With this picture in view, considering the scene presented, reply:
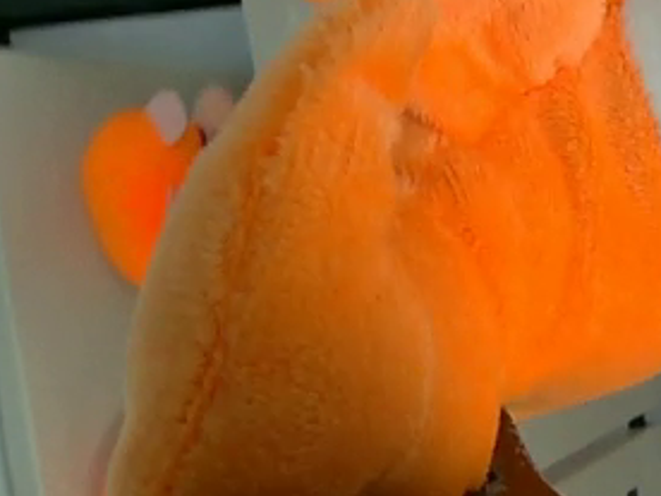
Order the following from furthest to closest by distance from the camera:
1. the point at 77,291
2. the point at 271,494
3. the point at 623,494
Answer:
1. the point at 77,291
2. the point at 623,494
3. the point at 271,494

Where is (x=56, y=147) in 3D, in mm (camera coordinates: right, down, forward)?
(-131, -49, 483)

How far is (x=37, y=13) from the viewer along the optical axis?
18.65 inches

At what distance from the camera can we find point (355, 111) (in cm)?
9.9

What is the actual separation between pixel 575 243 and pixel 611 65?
2.4cm

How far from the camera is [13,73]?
475 mm

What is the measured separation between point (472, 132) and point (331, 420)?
1.54 inches

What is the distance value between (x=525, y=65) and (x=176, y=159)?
0.349 m

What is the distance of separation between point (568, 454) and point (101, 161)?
25.7cm

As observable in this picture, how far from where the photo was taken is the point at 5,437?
18.29 inches

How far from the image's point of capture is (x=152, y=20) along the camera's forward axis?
1.796ft

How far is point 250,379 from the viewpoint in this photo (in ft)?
0.309

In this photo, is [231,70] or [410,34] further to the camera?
[231,70]

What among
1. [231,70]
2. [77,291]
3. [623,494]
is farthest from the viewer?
[231,70]

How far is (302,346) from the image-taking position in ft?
0.311

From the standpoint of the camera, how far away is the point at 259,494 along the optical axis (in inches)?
3.73

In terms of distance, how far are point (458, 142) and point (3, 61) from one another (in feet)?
1.331

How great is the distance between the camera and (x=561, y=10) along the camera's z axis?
4.53 inches

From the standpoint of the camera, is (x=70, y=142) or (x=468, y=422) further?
(x=70, y=142)

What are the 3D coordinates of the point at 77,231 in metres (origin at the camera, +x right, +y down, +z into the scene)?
(-0.122, -0.008, 0.484)

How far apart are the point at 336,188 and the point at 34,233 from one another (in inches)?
15.64

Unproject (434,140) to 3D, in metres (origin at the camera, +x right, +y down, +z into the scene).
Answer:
(0.012, -0.012, 0.109)
